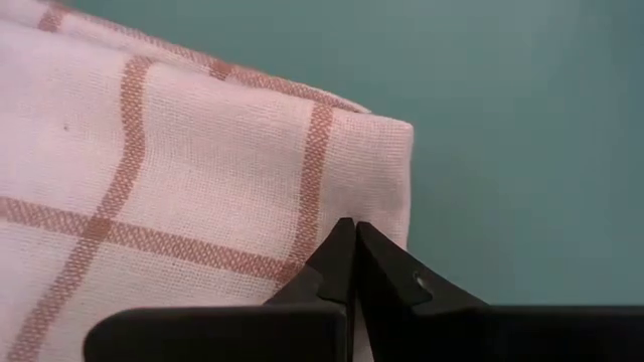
Depth to the spot at pixel (52, 138), please. (Unit: cm) 10.7 centimeters
Would you say the spot at pixel (229, 216) sits under 20 centimeters away from the camera? Yes
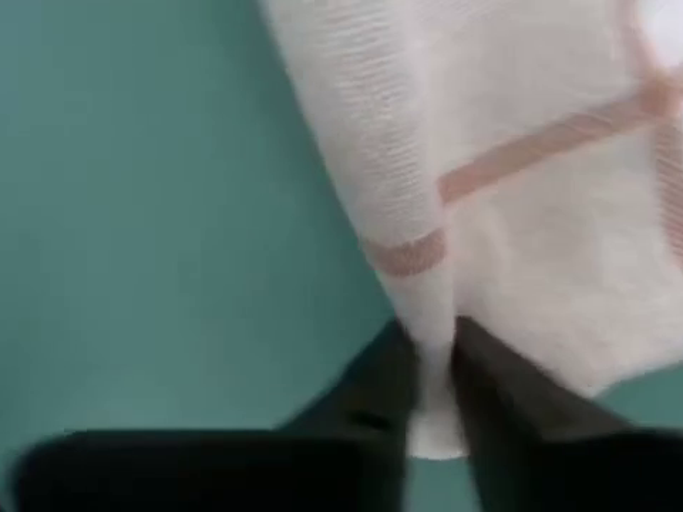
Depth to the spot at pixel (407, 49), please. (Unit: cm) 11.0 centimeters
Would you say the spot at pixel (198, 256) sits under 20 centimeters away from the camera? Yes
